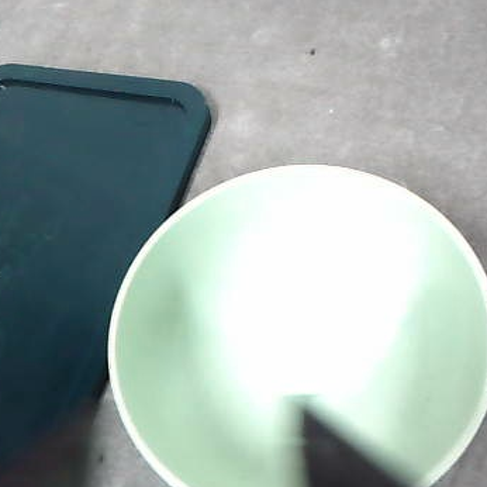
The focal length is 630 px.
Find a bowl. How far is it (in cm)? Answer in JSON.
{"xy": [303, 337], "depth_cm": 28.4}
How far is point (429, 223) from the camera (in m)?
0.233
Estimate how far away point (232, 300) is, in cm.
29.4
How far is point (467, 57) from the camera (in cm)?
32.5
